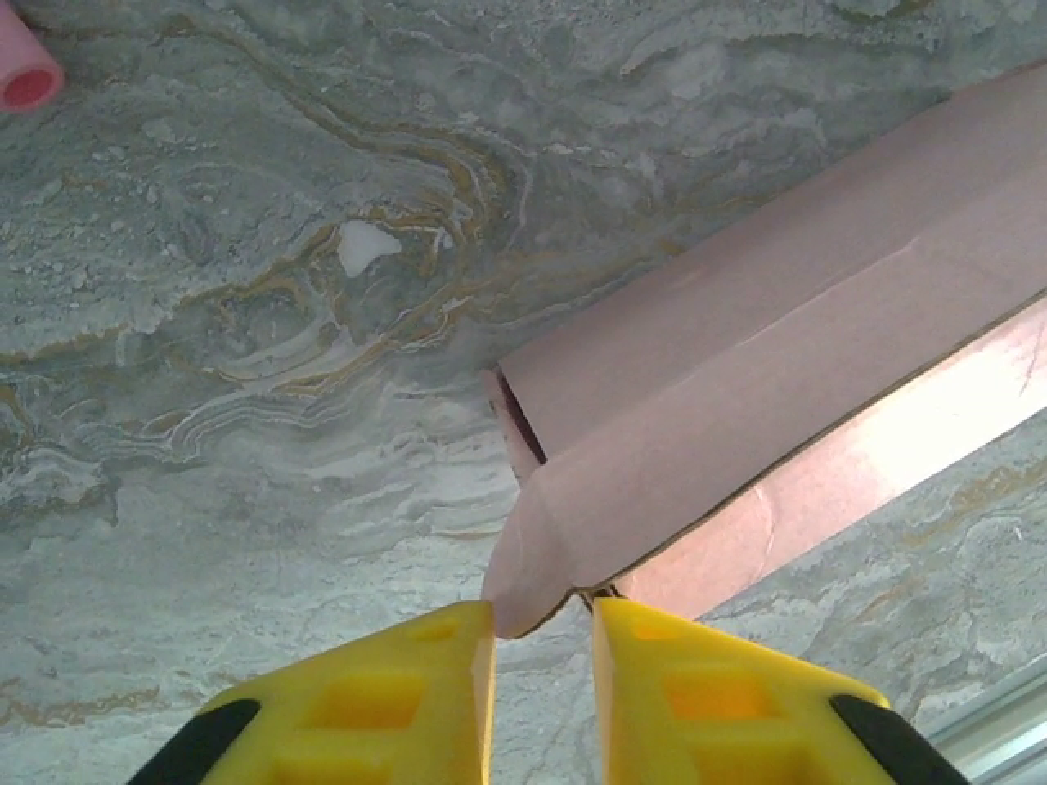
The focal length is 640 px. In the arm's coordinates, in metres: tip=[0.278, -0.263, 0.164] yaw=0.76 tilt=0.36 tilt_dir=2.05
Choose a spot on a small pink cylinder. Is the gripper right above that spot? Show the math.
Small pink cylinder: pixel (30, 74)
Going straight down, the gripper lands at: (499, 446)
Gap right in the image ≈ -0.138 m
Gap up in the image ≈ 0.119 m
Image right, in the arm's axes = (cos(yaw), sin(yaw)) = (cos(0.76), sin(0.76)) = (0.725, 0.689)
Image up, in the arm's axes = (-sin(yaw), cos(yaw)) = (-0.689, 0.725)
Move = gap right · image right + gap up · image up = -0.138 · (0.725, 0.689) + 0.119 · (-0.689, 0.725) = (-0.182, -0.009) m
New position = tip + move = (0.278, -0.263) + (-0.182, -0.009) = (0.096, -0.272) m
Length of the move = √((-0.182)² + (-0.009)²) = 0.182 m
Lined up (within 0.02 m)? 0.182 ≥ 0.02, so no
